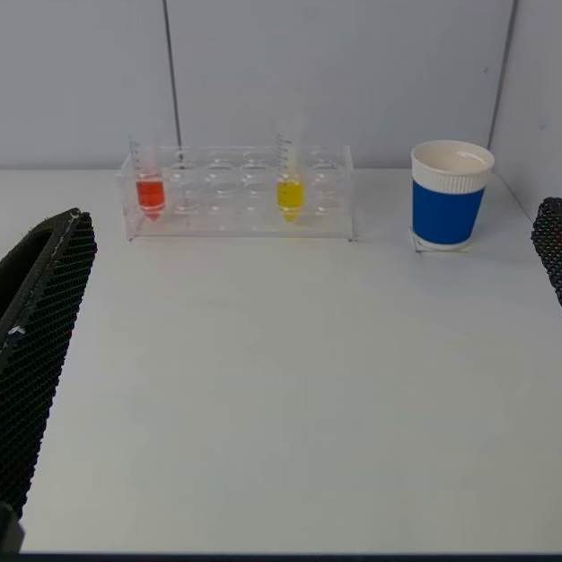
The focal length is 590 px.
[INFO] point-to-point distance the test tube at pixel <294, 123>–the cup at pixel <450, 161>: 23 centimetres
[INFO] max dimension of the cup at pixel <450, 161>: 11 centimetres
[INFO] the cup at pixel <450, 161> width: 6 centimetres
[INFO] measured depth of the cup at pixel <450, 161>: 57 centimetres
